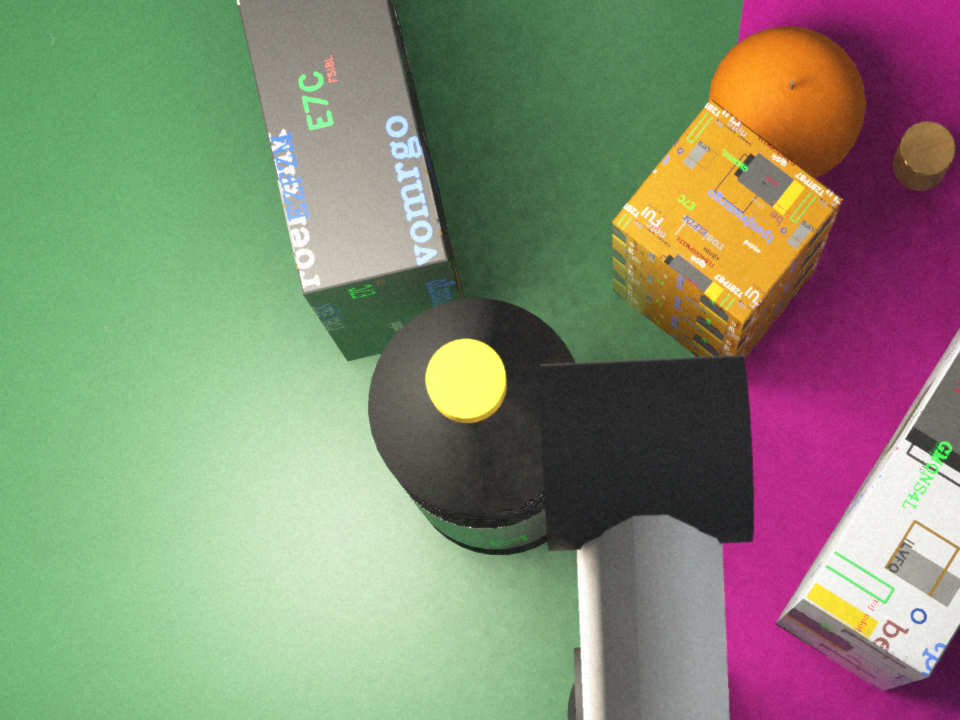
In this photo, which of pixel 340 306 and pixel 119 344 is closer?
pixel 340 306

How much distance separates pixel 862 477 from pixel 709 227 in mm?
217

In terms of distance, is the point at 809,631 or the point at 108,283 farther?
the point at 108,283

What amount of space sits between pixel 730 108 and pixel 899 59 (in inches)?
4.34

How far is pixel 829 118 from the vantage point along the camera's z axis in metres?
1.337

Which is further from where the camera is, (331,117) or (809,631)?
(809,631)

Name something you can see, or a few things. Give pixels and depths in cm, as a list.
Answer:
- box (351, 165): 120.5 cm
- cylinder (924, 156): 135.7 cm

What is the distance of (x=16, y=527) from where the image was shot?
4.570 feet

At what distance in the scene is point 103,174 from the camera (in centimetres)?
141.6

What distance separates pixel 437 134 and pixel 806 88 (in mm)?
191

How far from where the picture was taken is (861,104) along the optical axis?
1352 millimetres

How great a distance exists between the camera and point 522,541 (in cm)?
132.0

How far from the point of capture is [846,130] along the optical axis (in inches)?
52.96

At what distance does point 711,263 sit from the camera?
3.969 feet

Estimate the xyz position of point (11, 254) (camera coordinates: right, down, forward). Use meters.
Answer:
(-0.232, -0.052, 1.412)

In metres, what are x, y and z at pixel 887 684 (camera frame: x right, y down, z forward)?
(0.187, 0.149, 1.305)

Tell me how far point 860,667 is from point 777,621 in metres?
0.059

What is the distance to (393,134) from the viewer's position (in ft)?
3.955
